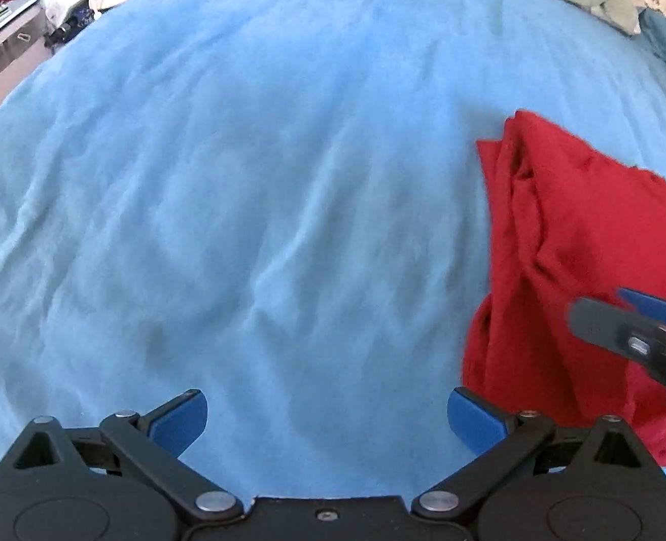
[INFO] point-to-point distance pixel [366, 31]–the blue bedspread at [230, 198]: 0.267 meters
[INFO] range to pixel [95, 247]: 0.184 meters
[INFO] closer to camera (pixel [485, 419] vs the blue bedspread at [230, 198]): pixel [485, 419]
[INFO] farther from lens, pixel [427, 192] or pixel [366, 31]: pixel [366, 31]
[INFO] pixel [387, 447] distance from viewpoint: 0.156 meters
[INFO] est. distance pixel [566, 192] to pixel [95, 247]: 0.297 meters
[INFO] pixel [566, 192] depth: 0.219 meters
